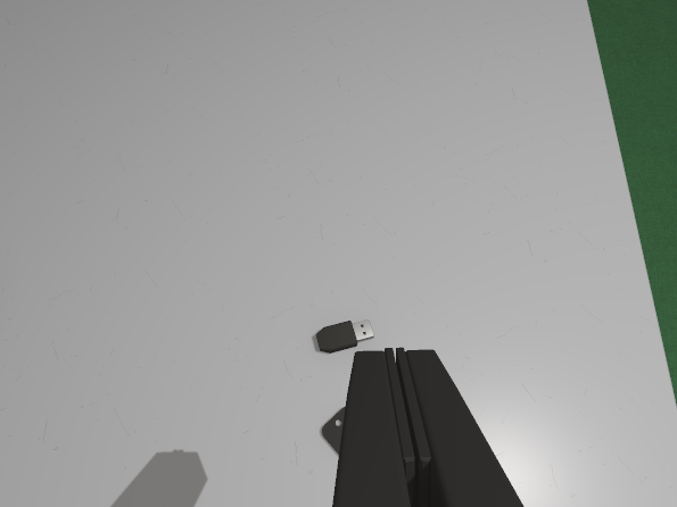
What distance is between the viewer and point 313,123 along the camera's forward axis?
0.41m

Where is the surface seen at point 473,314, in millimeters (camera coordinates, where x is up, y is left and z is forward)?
(-41, -92, 335)

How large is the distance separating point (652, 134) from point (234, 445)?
5.309ft

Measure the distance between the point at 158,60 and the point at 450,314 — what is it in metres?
0.34

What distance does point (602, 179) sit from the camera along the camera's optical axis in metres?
0.39

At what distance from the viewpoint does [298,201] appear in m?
0.38

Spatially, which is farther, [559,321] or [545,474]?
[559,321]

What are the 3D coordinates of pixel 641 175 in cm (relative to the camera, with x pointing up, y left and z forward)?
(22.3, -86.5, 140.5)

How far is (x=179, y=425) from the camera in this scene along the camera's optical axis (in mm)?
300

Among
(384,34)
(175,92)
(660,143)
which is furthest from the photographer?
(660,143)

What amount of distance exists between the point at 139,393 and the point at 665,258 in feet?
4.54

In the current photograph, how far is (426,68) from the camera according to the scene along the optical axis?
0.44m

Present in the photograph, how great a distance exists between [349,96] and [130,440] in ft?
1.02

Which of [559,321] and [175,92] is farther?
[175,92]

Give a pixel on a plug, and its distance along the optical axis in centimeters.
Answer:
(344,335), 31.8 centimeters

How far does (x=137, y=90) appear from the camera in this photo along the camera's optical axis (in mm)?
426

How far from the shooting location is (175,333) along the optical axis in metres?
0.33

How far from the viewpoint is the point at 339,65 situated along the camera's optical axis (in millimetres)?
442
